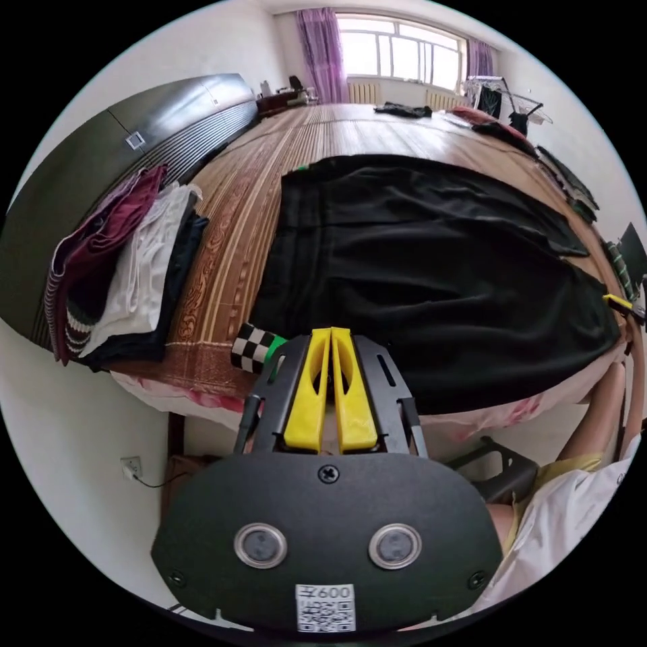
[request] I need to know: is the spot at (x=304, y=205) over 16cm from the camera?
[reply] Yes.
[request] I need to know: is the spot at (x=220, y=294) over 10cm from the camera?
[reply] Yes.
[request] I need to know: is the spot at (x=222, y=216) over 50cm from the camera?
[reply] No.
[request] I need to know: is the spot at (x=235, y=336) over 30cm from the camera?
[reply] No.
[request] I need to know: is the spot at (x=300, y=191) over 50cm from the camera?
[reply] No.
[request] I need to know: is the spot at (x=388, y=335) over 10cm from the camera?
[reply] Yes.
